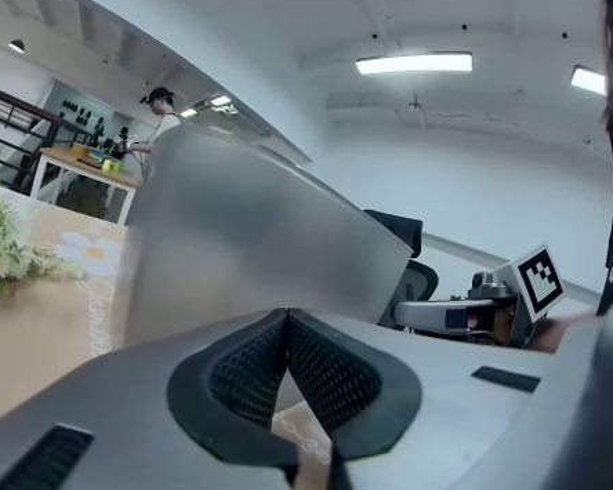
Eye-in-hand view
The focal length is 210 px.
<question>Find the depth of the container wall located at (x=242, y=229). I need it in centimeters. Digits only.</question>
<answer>9.8</answer>
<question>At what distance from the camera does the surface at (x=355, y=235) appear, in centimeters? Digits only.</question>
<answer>15.1</answer>
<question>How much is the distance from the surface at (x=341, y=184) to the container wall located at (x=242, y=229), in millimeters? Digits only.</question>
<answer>3778</answer>
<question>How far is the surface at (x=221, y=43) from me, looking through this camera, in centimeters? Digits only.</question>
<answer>177.1</answer>
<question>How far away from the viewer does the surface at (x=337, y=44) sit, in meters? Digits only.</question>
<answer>2.207</answer>
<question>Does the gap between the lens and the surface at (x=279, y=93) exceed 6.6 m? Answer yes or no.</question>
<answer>no</answer>
